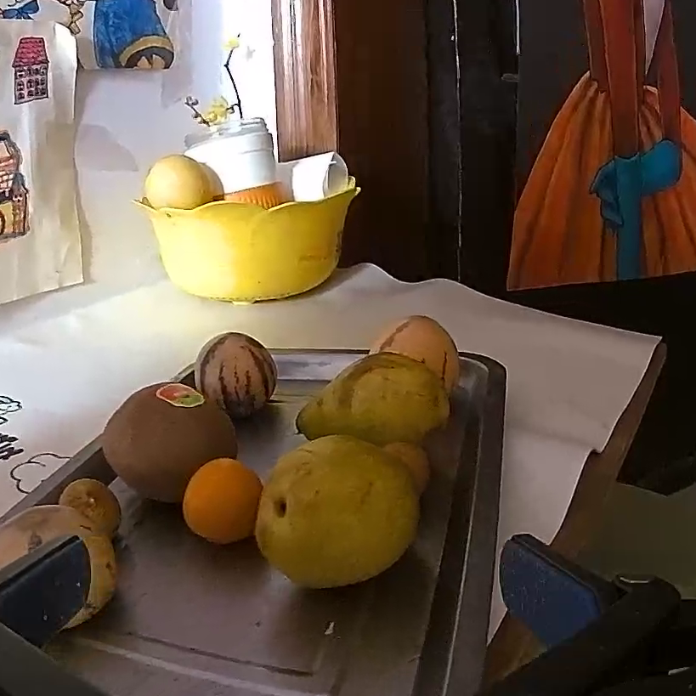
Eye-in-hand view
hey, quick one: which side does the pale fruit located at x=176, y=183 need to scoot toward to be centred horizontally in the picture?
Right
Is the width of the pale fruit located at x=176, y=183 small enough for fingers that open to 0.033 metres? Reply YES or NO.
NO
Relative to the camera, is the yellow bowl located at x=223, y=247 closer or farther than the metal tray located at x=200, y=627?
Farther
If the metal tray located at x=200, y=627 had to go to where the sticker located at x=176, y=393 is, what would the move be in the camera's left/right, up/down and forward/back directions?
0.020 metres left, 0.082 metres up and 0.070 metres forward
Looking from the metal tray located at x=200, y=627 in the image, is the pale fruit located at x=176, y=183 up or down?
Up
Is it left or right that the yellow bowl located at x=223, y=247 needs to move in order to be horizontally centred in the image?
Right
Depth from the camera, the pale fruit located at x=176, y=183 as reference: is the metal tray located at x=200, y=627 farther or closer?
Closer
